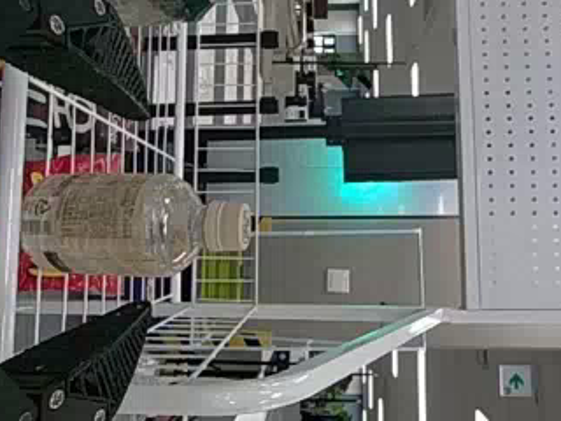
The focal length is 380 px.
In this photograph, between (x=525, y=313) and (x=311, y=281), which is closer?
(x=525, y=313)

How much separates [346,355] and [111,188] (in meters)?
0.183

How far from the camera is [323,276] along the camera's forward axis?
209.0 centimetres

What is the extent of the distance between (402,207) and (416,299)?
50.5cm

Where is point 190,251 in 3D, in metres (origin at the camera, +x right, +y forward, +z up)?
(-0.054, 0.231, -0.025)

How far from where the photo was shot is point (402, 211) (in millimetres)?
2122

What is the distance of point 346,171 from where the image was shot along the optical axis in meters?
1.474

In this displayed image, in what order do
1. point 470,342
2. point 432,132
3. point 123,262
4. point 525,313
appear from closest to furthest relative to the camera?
point 123,262 → point 525,313 → point 432,132 → point 470,342

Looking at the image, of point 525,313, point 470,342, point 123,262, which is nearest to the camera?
point 123,262

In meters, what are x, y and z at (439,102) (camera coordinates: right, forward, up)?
(0.608, 1.423, 0.413)

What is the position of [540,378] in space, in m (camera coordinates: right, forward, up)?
(1.892, 2.658, -1.218)

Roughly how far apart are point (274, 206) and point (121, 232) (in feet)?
6.609

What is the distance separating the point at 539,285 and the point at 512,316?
0.048 meters

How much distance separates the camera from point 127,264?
22.3 cm

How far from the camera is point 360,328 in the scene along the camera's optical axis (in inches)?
80.89

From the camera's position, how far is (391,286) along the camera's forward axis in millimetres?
2036

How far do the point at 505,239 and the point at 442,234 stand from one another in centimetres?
174.7

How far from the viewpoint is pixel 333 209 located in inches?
85.69

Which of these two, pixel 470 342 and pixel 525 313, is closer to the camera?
pixel 525 313

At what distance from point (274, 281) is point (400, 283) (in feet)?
2.261

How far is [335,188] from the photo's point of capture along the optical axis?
7.195 ft

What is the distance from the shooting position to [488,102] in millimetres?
441
